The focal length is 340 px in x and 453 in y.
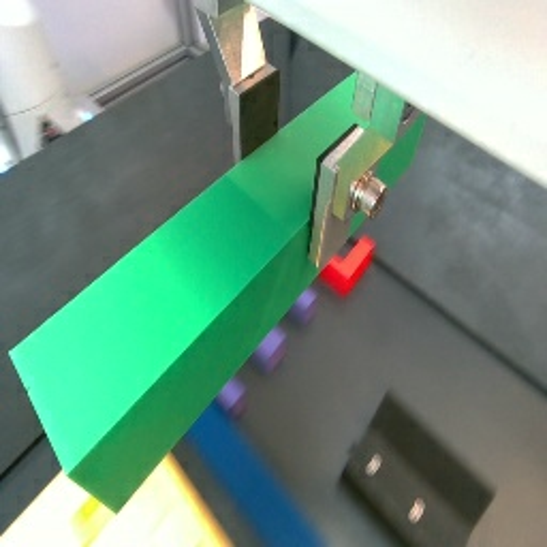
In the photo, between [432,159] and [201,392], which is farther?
[432,159]

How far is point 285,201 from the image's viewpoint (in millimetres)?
150

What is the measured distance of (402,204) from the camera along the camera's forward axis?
1.603 ft

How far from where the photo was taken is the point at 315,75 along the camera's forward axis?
0.569m

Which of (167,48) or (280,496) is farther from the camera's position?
(167,48)

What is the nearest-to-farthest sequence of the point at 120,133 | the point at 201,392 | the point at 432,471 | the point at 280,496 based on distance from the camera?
the point at 201,392
the point at 280,496
the point at 432,471
the point at 120,133

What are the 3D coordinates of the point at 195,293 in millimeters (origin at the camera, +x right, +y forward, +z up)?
(-27, 125, -5)

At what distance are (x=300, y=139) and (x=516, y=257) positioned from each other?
1.264ft

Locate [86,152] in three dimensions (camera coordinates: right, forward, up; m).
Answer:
(-0.225, 0.413, 0.115)

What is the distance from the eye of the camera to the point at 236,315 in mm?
130

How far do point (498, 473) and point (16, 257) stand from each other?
22.23 inches

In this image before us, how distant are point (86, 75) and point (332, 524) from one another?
89.5 centimetres

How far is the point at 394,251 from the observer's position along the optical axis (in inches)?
19.59

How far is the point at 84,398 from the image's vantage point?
104 mm

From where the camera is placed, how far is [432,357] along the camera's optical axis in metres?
0.431

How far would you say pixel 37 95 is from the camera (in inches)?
18.24

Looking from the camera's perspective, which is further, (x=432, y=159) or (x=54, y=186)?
(x=432, y=159)

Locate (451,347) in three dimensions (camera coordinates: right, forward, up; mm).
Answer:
(243, 438, -70)

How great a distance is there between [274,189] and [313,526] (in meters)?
0.294

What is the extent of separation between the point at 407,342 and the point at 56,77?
572mm

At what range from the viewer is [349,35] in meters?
0.069

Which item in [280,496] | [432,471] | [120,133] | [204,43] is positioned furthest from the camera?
[204,43]

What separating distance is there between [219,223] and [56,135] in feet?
1.611
